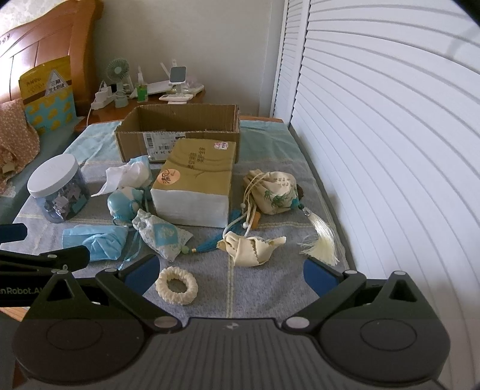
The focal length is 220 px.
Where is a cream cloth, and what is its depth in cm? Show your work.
Pixel: (250, 246)
Endpoints: (217, 247), (272, 252)
Size in the image = sqrt((272 - 217)^2 + (252 - 247)^2) = 55 px
True size: about 6.4 cm
Depth = focal length * true size / size in the image = 220 * 6.4 / 55 = 25.6 cm
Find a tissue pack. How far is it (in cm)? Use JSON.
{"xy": [195, 186], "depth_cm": 26.0}
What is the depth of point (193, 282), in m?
0.224
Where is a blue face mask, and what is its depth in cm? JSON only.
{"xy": [95, 241], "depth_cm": 22.8}
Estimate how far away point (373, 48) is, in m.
0.193
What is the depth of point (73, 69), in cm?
64.4
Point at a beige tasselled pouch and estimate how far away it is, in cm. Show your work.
Pixel: (276, 195)
Endpoints: (252, 194), (296, 186)
Size in the image = sqrt((296 - 252)^2 + (194 - 186)^2) = 45 px
True size: about 6.3 cm
Depth = focal length * true size / size in the image = 220 * 6.3 / 45 = 30.8 cm
